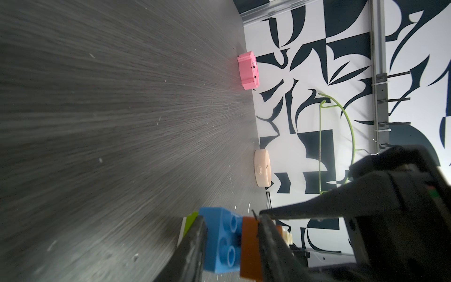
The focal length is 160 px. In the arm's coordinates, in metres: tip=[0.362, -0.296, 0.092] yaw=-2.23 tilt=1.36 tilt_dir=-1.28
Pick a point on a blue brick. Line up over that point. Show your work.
Blue brick: pixel (224, 222)
Where the gripper would land: (229, 224)
Offset right in the picture ≈ -0.003 m
Offset up in the picture ≈ 0.001 m
Picture right, in the arm's axes = (cos(yaw), sin(yaw)) = (cos(-2.23), sin(-2.23)) = (-0.612, -0.790)
Picture up, in the arm's axes = (-sin(yaw), cos(yaw)) = (0.790, -0.612)
Move = offset right × picture right + offset up × picture up = -0.003 × (-0.612, -0.790) + 0.001 × (0.790, -0.612) = (0.003, 0.002) m
Goal = tip + move = (0.362, -0.296) + (0.003, 0.002) = (0.365, -0.294) m
Distance to move = √(0.003² + 0.002²) = 0.004 m
Lined up before the move (within 0.02 m)? 0.004 < 0.02, so yes
